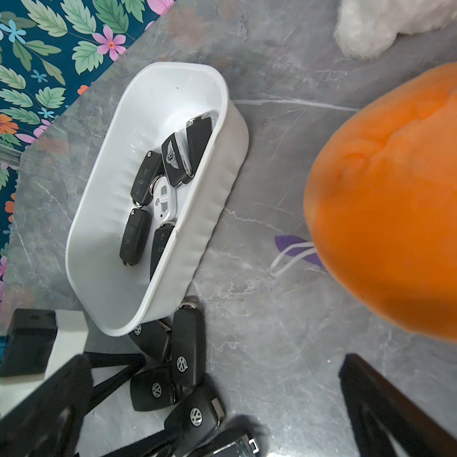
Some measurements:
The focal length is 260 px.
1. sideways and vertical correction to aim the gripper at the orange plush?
3.3 inches right, 2.1 inches up
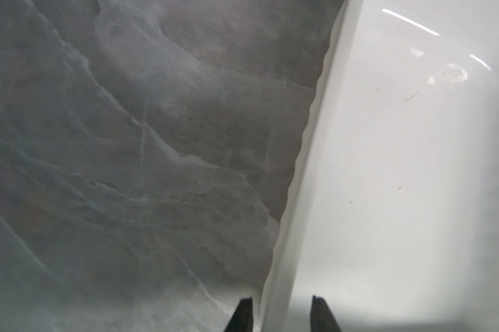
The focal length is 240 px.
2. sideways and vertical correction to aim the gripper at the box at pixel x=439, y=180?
4.0 inches right, 0.5 inches up
